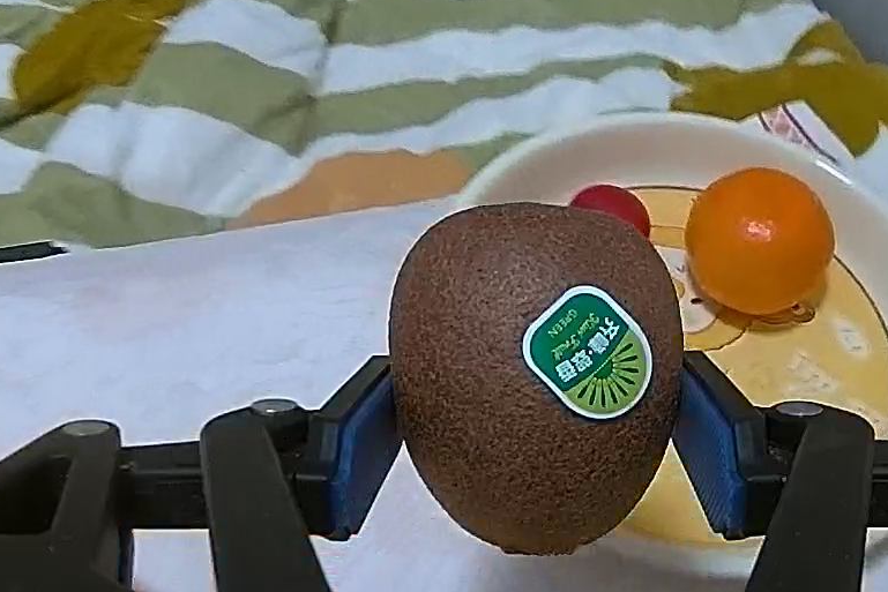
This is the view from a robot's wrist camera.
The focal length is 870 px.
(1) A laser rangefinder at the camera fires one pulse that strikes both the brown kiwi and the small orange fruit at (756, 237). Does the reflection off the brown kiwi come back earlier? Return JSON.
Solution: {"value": "yes"}
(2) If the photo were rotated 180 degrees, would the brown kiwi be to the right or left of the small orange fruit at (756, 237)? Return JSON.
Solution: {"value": "right"}
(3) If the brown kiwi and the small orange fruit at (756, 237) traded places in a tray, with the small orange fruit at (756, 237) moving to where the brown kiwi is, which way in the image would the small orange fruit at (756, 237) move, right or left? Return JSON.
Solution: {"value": "left"}
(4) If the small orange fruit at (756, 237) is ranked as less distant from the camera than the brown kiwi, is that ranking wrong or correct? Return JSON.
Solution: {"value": "wrong"}
